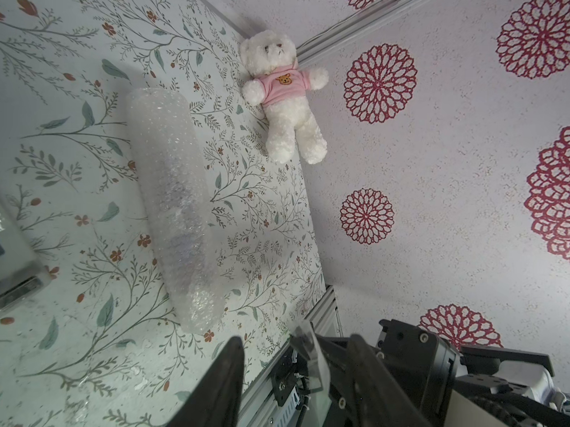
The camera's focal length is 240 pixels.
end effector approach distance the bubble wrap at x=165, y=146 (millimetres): 234
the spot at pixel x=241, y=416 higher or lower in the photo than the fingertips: lower
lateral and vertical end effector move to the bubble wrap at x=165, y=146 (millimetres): left: 164 and up: 23
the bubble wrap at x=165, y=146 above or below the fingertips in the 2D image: above
